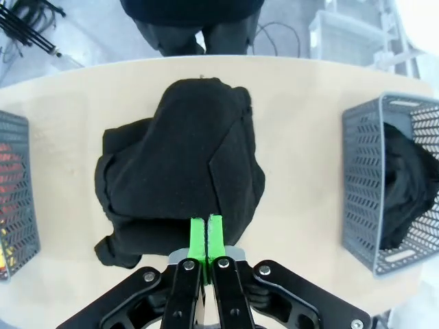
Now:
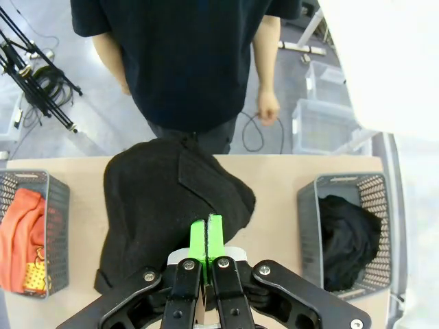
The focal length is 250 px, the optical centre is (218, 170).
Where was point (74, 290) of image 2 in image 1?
[50, 256]
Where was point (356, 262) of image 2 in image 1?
[409, 214]
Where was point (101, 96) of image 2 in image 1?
[87, 13]
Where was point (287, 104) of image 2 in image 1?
[303, 14]
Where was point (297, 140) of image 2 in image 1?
[316, 55]
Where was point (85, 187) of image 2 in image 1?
[46, 115]
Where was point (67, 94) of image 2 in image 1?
[49, 18]
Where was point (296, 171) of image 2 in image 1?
[341, 84]
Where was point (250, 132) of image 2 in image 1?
[261, 43]
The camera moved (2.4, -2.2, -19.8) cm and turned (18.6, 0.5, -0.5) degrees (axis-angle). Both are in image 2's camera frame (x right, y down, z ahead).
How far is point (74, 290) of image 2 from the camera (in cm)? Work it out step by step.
In image 1: (50, 256)
Lens distortion: too large to triangulate
Estimated depth ≈ 52.3 cm
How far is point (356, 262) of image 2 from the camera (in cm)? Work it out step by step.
In image 1: (409, 214)
Lens distortion: too large to triangulate
Estimated depth ≈ 54.0 cm
